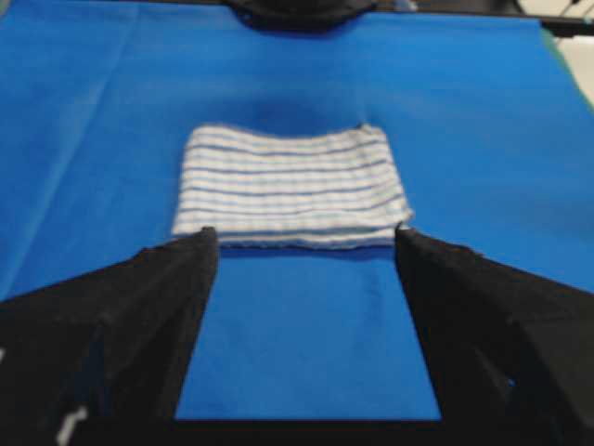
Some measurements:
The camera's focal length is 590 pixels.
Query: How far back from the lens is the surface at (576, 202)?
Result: 508 mm
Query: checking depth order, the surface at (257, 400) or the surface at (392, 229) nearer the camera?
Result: the surface at (257, 400)
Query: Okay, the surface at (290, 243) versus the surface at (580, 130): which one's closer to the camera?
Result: the surface at (290, 243)
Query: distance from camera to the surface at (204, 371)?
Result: 372 mm
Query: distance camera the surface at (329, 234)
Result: 456 mm
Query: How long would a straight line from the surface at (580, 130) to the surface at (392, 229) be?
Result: 277 mm
